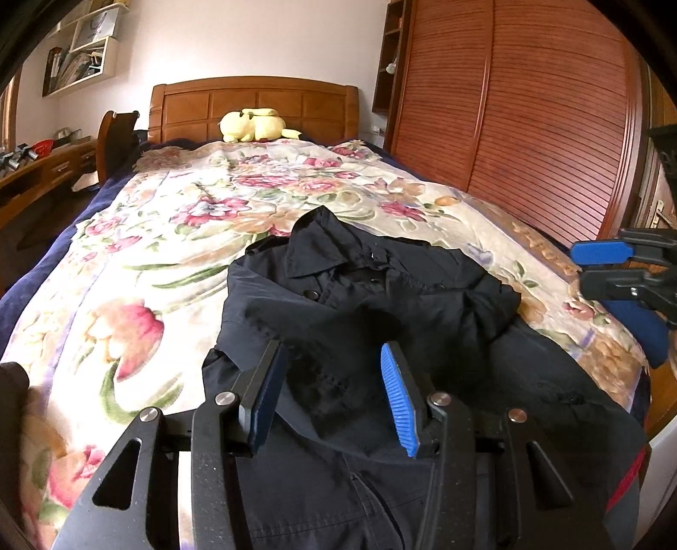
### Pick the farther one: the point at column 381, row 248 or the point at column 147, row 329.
the point at column 381, row 248

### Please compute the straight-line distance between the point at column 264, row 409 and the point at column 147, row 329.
275mm

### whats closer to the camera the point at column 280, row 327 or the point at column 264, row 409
the point at column 264, row 409

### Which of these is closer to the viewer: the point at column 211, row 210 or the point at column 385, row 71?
the point at column 211, row 210

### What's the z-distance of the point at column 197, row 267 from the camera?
376mm

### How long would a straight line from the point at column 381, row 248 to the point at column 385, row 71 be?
1723mm

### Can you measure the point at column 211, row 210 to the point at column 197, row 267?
252mm

